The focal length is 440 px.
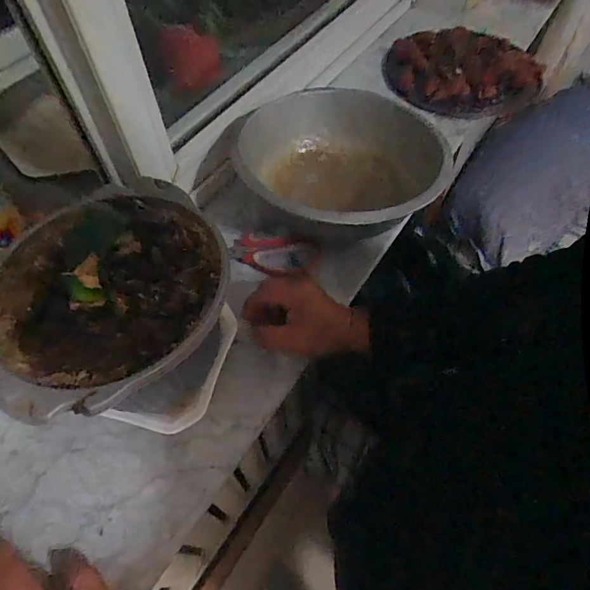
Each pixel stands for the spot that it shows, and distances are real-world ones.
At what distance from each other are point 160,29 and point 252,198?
1.010 feet

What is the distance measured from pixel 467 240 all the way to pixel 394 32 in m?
0.478

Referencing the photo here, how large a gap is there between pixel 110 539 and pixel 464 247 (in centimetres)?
91.5

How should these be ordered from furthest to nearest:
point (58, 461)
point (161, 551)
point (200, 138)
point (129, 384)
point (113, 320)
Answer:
point (200, 138)
point (58, 461)
point (161, 551)
point (113, 320)
point (129, 384)

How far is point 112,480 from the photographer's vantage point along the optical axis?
43.1cm

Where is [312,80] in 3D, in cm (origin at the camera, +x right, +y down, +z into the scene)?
(3.0, -37.3, 76.3)

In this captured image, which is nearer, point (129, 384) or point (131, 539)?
point (129, 384)

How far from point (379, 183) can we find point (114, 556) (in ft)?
1.770

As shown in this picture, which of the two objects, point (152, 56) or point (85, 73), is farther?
point (152, 56)

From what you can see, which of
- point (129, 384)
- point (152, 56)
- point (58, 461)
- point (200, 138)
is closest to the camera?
point (129, 384)

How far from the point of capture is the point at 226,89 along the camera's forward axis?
0.667m

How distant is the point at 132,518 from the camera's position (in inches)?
16.20

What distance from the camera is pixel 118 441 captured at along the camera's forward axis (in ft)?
1.474

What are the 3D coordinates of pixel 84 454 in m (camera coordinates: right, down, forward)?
(-0.213, 0.162, 0.444)

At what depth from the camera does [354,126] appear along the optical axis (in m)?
0.655

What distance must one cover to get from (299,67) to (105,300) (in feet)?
1.855

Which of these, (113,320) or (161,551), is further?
(161,551)

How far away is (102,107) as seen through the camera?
18.26 inches

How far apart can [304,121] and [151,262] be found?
36.7cm

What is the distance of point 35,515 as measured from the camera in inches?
16.26

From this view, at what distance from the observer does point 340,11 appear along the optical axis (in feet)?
2.659

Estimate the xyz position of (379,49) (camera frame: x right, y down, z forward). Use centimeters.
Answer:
(17.2, -49.7, 88.9)

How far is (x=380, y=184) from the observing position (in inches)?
24.80
